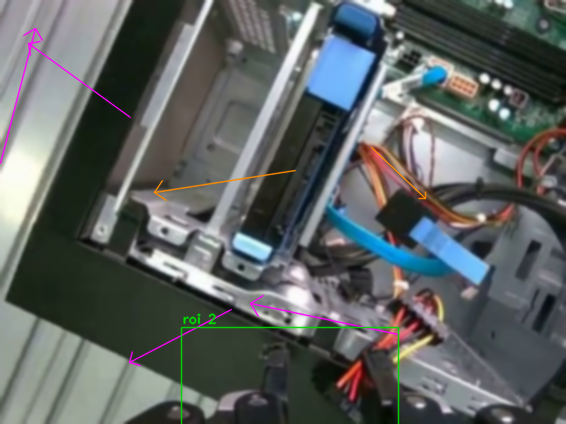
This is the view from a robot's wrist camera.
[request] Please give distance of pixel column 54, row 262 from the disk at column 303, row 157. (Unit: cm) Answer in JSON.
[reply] {"estimate_cm": 11.1}
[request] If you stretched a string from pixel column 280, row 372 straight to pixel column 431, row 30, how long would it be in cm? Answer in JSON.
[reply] {"estimate_cm": 27.9}
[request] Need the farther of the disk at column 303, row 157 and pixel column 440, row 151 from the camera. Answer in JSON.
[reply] {"estimate": "pixel column 440, row 151"}
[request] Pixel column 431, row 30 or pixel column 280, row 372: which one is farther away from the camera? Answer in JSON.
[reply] {"estimate": "pixel column 431, row 30"}
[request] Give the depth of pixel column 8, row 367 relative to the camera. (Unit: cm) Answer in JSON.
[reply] {"estimate_cm": 38.2}
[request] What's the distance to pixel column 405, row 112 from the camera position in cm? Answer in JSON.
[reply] {"estimate_cm": 34.0}
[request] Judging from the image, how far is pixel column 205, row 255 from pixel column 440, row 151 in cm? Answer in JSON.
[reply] {"estimate_cm": 21.7}
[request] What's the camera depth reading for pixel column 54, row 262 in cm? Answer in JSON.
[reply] {"estimate_cm": 19.1}
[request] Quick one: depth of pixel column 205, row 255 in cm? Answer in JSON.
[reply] {"estimate_cm": 20.6}
